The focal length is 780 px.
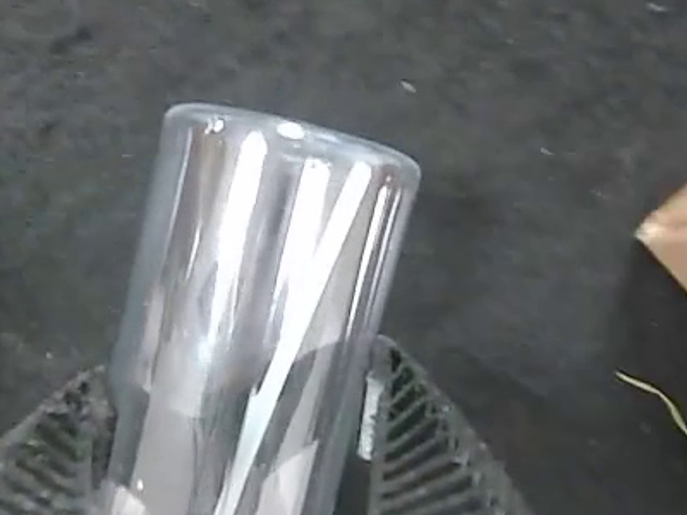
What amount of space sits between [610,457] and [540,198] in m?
0.054

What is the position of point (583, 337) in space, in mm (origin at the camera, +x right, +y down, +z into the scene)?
(48, 16, 162)

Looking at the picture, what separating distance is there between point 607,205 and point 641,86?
2.4 cm

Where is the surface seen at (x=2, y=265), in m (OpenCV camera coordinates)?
(-0.071, 0.002, 0.157)

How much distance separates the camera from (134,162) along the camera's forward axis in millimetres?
158

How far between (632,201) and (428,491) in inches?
3.44

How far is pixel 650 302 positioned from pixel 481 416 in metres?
0.040

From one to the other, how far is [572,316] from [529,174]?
0.030 m

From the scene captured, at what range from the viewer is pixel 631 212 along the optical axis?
0.531 ft

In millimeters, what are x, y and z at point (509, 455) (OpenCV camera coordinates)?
(33, 40, 162)

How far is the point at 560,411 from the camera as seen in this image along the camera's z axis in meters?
0.162

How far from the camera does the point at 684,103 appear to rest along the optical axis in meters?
0.162

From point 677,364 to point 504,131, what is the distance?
0.058m

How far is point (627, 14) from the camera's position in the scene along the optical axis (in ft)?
0.528

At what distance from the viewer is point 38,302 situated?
0.515 feet

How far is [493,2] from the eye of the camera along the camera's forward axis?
16.0 cm

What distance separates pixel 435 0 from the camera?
0.160 m

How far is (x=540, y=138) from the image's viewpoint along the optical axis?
0.161 meters
